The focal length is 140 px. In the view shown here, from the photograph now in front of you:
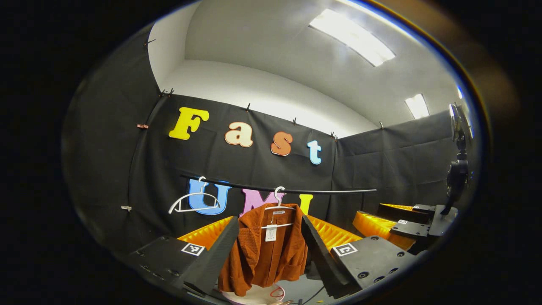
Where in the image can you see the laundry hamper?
(250,297)

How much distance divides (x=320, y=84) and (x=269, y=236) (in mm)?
2641

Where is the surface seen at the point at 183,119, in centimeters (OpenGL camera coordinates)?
(-72.3, 33.5, -91.6)

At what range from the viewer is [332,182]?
1.174m

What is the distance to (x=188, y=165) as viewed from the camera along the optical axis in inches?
33.18

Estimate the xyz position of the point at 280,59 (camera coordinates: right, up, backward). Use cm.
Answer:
(17.0, 179.0, -171.2)

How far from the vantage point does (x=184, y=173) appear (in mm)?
813

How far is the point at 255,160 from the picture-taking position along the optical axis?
3.516ft

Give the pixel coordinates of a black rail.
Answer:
(322,192)

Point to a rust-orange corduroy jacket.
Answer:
(264, 258)

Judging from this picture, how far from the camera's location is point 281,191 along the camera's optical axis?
1.667 feet

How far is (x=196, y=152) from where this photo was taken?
89.3 centimetres

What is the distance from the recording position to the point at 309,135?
1.372m

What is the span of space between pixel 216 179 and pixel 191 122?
56.3 cm

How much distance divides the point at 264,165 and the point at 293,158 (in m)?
0.286

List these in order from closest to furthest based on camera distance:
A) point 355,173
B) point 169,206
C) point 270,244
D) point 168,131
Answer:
1. point 270,244
2. point 169,206
3. point 168,131
4. point 355,173

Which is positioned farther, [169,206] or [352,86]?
[352,86]

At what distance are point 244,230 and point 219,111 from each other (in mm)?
1081

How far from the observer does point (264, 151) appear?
112.8cm

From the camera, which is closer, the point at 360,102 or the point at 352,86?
the point at 352,86

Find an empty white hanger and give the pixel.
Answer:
(192, 201)
